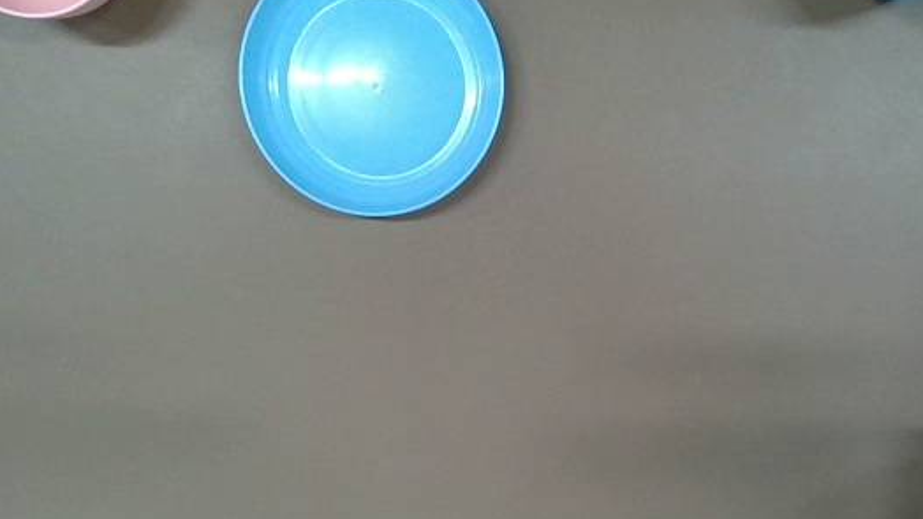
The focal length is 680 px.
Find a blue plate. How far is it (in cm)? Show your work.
Position in the image: (370, 51)
Edge pixels: (240, 79), (502, 79)
Span in the image = 502 - 240 = 262 px
True span ~ 19.8 cm
Distance from the camera = focal length * true span / span in the image = 680 * 19.8 / 262 = 51.4 cm
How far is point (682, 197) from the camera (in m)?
0.558
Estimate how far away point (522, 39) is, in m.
0.530
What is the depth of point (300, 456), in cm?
59.5
